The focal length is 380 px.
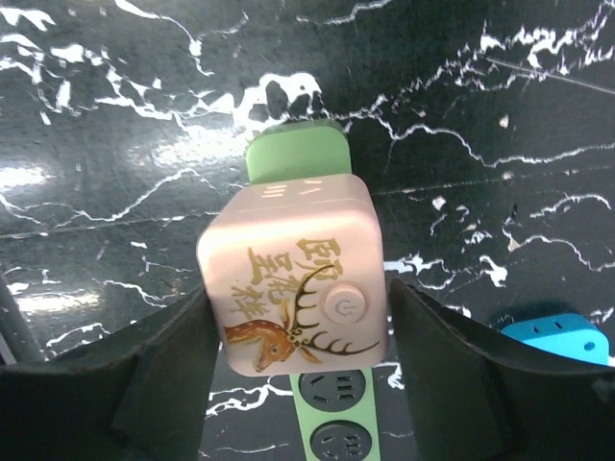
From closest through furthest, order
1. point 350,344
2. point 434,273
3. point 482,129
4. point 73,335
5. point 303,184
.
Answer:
point 350,344, point 303,184, point 482,129, point 434,273, point 73,335

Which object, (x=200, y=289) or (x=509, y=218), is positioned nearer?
(x=200, y=289)

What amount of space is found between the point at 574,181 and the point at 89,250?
0.264m

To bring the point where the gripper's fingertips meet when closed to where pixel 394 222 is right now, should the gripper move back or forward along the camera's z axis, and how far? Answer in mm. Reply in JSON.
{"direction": "forward", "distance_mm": 51}

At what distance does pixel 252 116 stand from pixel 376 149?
6.3cm

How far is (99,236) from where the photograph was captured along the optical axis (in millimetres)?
211

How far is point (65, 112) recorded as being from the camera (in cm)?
18.6

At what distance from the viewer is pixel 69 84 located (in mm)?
181

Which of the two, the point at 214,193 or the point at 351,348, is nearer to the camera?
the point at 351,348

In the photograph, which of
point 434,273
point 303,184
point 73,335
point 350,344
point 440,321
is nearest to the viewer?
point 440,321

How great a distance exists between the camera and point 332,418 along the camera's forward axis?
0.706ft

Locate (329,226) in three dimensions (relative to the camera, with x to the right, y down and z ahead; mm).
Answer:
(5, -2, 109)

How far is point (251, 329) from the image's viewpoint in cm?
12.1

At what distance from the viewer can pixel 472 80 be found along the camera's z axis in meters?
0.173

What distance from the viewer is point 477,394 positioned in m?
0.070

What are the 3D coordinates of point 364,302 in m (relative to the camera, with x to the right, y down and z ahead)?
(0.016, 0.021, 0.115)

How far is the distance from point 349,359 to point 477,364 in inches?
2.31

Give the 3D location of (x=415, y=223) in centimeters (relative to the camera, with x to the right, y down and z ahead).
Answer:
(5.5, -0.6, 20.0)

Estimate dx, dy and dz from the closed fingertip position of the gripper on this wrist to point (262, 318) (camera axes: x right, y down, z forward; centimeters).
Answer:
(-1.4, 0.7, -2.9)

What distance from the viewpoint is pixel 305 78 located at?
6.91 inches

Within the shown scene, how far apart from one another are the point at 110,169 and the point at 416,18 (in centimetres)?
16.7

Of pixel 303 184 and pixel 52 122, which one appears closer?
pixel 303 184

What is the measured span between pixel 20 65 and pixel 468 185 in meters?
0.227

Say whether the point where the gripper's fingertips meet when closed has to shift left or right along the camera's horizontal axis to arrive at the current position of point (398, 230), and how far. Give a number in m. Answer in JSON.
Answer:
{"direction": "right", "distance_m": 0.048}

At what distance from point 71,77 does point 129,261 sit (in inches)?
3.91

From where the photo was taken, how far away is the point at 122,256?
215mm

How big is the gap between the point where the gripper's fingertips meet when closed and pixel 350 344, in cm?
3.5
